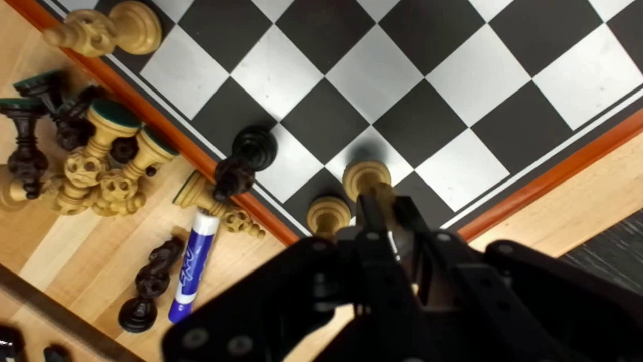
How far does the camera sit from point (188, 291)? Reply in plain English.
From where the picture was taken, point (188, 291) is about 29.8 cm away.
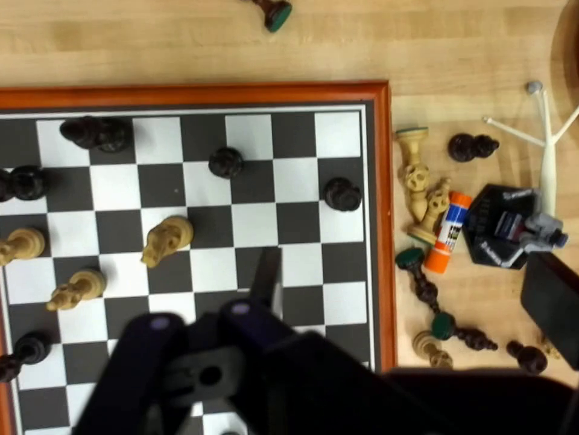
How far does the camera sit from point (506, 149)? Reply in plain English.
From where the picture was taken, point (506, 149) is about 43.0 cm away.
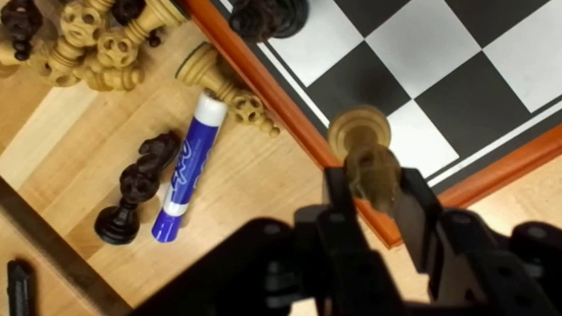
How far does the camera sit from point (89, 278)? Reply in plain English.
From where the picture was taken, point (89, 278) is about 38.9 cm away.
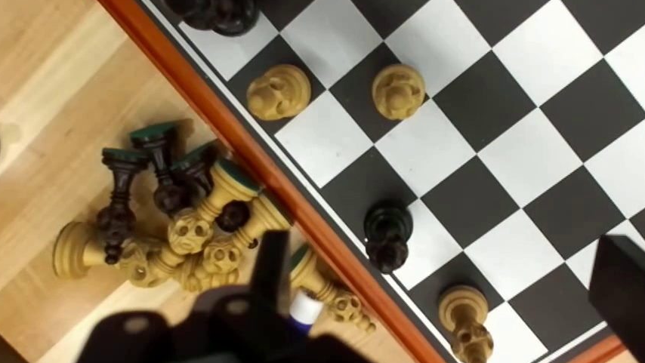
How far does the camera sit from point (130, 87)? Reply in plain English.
From where the picture was taken, point (130, 87) is about 33.8 cm away.
